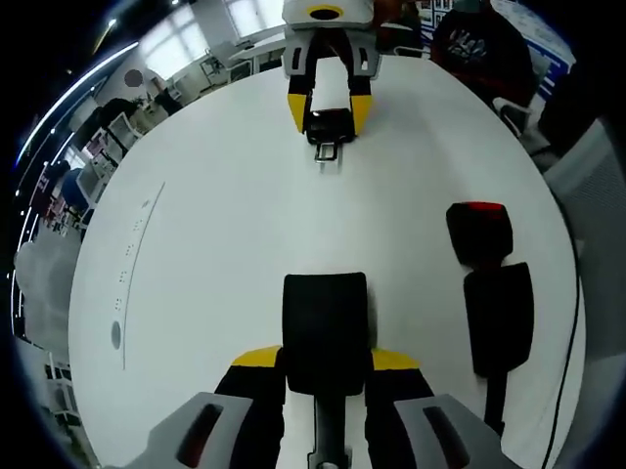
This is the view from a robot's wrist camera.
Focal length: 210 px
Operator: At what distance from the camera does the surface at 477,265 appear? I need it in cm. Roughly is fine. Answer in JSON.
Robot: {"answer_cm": 12}
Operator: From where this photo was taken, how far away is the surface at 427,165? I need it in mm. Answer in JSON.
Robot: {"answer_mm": 174}
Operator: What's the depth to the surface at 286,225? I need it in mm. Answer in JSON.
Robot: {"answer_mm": 172}
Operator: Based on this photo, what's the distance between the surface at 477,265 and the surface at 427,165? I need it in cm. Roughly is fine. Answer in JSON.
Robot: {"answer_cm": 11}
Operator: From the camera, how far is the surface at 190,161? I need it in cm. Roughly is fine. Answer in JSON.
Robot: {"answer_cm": 25}
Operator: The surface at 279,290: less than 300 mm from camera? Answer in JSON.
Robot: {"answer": true}
